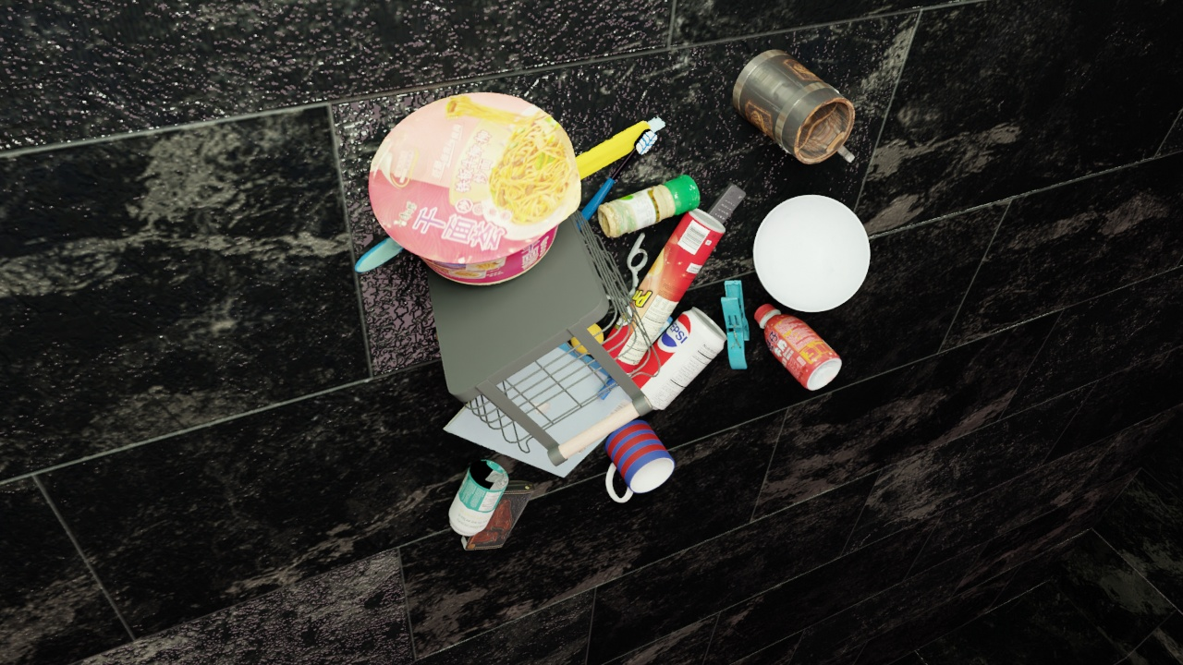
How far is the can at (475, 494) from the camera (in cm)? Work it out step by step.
Edges: (495, 462), (459, 535)
Actual size ≈ 10.8 cm
Size in pixels = √((495 - 459)² + (535 - 462)²) = 81 px
Focal length ≈ 850 px
Distance = focal length × actual size / size in pixels = 850 × 10.8 / 81 = 113.3 cm
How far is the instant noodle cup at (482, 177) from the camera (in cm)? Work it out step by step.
Edges: (368, 188), (581, 188)
Actual size ≈ 18.9 cm
Size in pixels = 581 - 368 = 213 px
Distance = focal length × actual size / size in pixels = 850 × 18.9 / 213 = 75.4 cm
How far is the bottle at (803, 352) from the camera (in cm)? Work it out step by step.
Edges: (757, 308), (831, 381)
Actual size ≈ 14.1 cm
Size in pixels = √((831 - 757)² + (381 - 308)²) = 104 px
Distance = focal length × actual size / size in pixels = 850 × 14.1 / 104 = 115.2 cm
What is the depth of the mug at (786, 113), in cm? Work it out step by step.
Edges: (738, 74), (852, 159)
Actual size ≈ 15.2 cm
Size in pixels = √((852 - 738)² + (159 - 74)²) = 142 px
Distance = focal length × actual size / size in pixels = 850 × 15.2 / 142 = 91.0 cm
